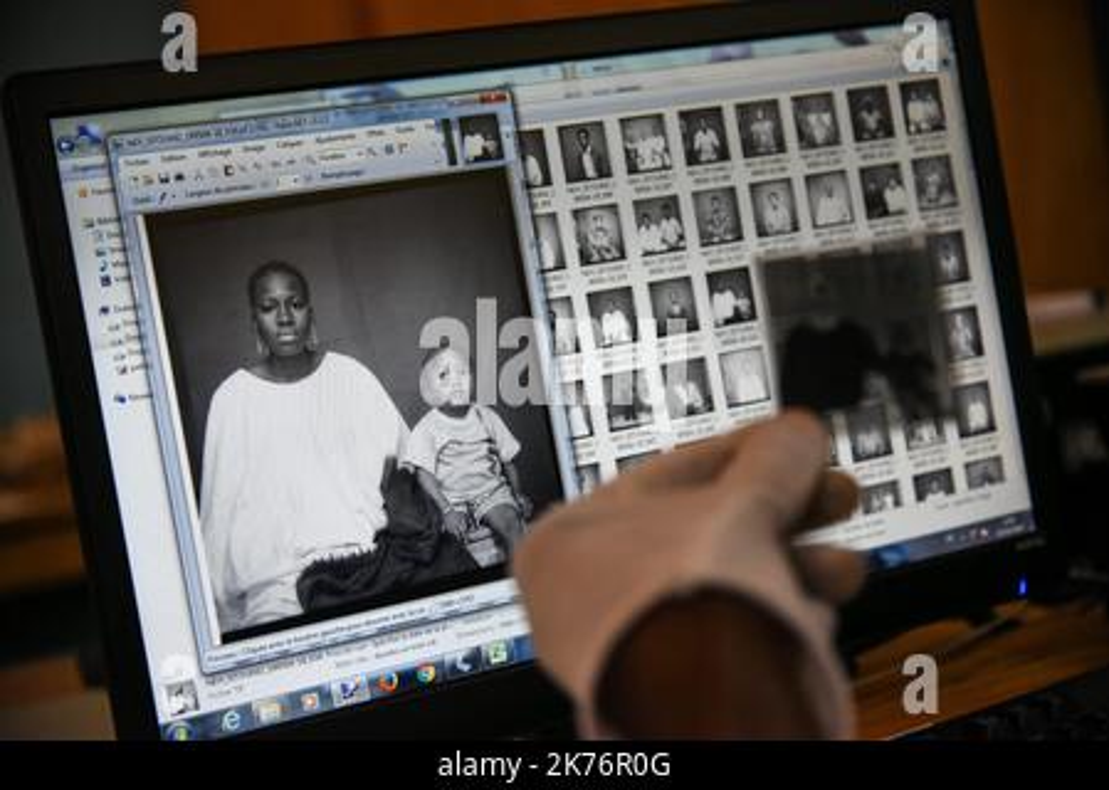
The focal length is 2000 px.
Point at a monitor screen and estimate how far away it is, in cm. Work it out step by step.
Location: (512, 341)
Endpoints: (112, 438), (979, 223)
Apparent size = sqrt((979 - 112)**2 + (438 - 223)**2) = 893 px
True size ~ 44.0 cm
Depth = focal length * true size / apparent size = 2000 * 44.0 / 893 = 98.5 cm
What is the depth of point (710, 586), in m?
0.616
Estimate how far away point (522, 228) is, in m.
0.998
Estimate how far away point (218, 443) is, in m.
0.942
